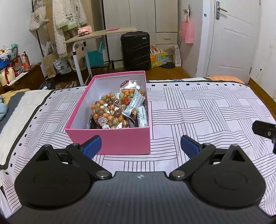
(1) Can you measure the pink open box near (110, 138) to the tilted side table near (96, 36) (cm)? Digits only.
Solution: 86.9
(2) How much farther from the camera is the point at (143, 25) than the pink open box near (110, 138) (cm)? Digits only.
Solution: 123.5
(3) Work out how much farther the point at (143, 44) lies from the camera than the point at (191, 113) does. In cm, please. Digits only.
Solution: 105.4
